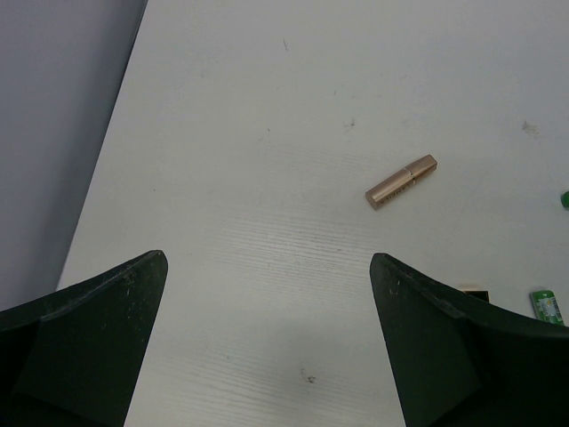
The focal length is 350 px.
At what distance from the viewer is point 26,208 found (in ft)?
1.18

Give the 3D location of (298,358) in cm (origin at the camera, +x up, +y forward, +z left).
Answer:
(-13.8, 34.3, -1.7)

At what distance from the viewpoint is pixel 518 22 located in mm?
407

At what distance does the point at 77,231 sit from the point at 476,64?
49.7 cm

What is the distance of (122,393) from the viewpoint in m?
0.11

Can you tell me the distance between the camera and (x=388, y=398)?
1.077ft

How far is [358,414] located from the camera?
1.074ft

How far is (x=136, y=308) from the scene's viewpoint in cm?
12.0

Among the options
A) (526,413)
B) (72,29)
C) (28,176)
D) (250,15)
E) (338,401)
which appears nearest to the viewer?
(526,413)

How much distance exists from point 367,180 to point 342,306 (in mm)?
137

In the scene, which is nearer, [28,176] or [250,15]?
[28,176]

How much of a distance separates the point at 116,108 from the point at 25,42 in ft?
0.36

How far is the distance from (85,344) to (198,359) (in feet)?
0.94

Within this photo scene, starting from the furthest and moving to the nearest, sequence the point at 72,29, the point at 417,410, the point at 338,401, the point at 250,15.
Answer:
the point at 250,15, the point at 72,29, the point at 338,401, the point at 417,410

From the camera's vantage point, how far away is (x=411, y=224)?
36.3 cm

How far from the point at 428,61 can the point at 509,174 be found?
0.521 ft

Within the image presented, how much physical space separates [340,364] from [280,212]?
16.5 centimetres

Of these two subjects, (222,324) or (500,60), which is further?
(500,60)

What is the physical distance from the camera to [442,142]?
1.249ft

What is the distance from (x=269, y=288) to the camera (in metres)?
0.36

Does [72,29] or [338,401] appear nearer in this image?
[338,401]

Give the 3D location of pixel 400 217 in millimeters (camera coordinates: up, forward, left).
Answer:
(2, 366, -126)

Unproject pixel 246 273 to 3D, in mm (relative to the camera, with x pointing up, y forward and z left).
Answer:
(-57, 365, 36)
